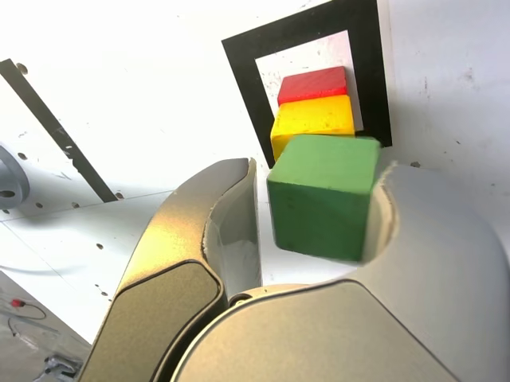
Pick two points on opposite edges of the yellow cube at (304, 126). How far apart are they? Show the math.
Actual size ≈ 4.1 cm
Endpoints: (271, 133), (352, 117)
Apparent size = √((352 - 271)² + (133 - 117)²) = 83 px
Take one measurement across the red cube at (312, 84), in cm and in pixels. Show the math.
Actual size ≈ 4.0 cm
Endpoints: (279, 91), (345, 79)
Apparent size = √((345 - 279)² + (91 - 79)²) = 67 px
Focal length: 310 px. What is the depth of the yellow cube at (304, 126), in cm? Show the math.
Depth = focal length · actual size / apparent size = 310 · 4.1 / 83 = 15.3 cm
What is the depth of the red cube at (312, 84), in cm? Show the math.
Depth = focal length · actual size / apparent size = 310 · 4.0 / 67 = 18.5 cm
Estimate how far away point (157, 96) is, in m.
0.242
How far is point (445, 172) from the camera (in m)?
0.236
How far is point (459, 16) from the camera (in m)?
0.176
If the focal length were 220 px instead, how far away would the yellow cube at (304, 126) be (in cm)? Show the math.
Depth = focal length · actual size / apparent size = 220 · 4.1 / 83 = 10.9 cm
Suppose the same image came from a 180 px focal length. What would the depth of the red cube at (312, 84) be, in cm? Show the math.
Depth = focal length · actual size / apparent size = 180 · 4.0 / 67 = 10.7 cm
